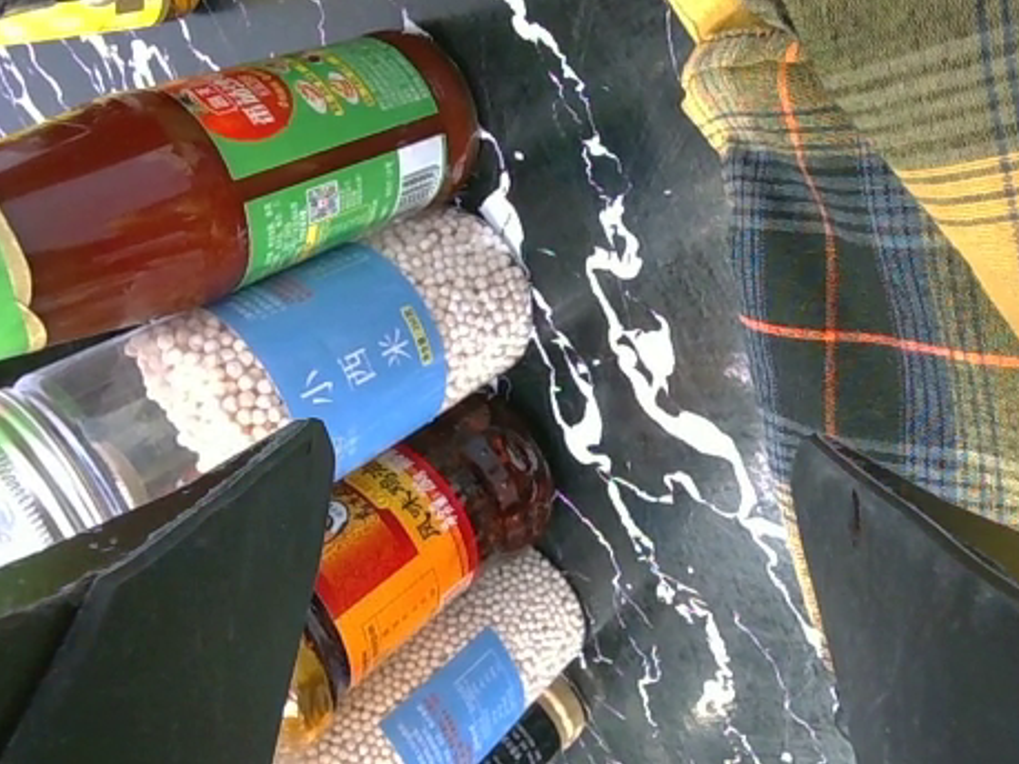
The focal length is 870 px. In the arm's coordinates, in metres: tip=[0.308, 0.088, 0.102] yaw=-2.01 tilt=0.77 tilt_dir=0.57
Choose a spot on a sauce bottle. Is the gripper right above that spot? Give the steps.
Sauce bottle: pixel (127, 212)
Going straight down, the gripper lands at: (745, 314)
Error right in the image: about -0.101 m
Error up in the image: about 0.025 m
Image right, in the arm's axes = (cos(yaw), sin(yaw)) = (cos(-2.01), sin(-2.01)) = (-0.425, -0.905)
Image up, in the arm's axes = (-sin(yaw), cos(yaw)) = (0.905, -0.425)
Move = error right * image right + error up * image up = -0.101 * (-0.425, -0.905) + 0.025 * (0.905, -0.425) = (0.066, 0.081) m
Target = tip + move = (0.308, 0.088) + (0.066, 0.081) = (0.374, 0.169) m
Distance to move = sqrt(0.066^2 + 0.081^2) = 0.104 m
Lined up (within 0.02 m)? 0.104 >= 0.02, so no
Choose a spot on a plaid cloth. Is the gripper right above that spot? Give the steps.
Plaid cloth: pixel (977, 72)
Going straight down, the gripper lands at: (745, 314)
Error right in the image: about 0.045 m
Error up in the image: about 0.062 m
Image right, in the arm's axes = (cos(yaw), sin(yaw)) = (cos(-2.01), sin(-2.01)) = (-0.425, -0.905)
Image up, in the arm's axes = (-sin(yaw), cos(yaw)) = (0.905, -0.425)
Move = error right * image right + error up * image up = 0.045 * (-0.425, -0.905) + 0.062 * (0.905, -0.425) = (0.037, -0.067) m
Target = tip + move = (0.308, 0.088) + (0.037, -0.067) = (0.345, 0.021) m
Distance to move = sqrt(0.037^2 + (-0.067)^2) = 0.077 m
Lined up (within 0.02 m)? 0.077 >= 0.02, so no
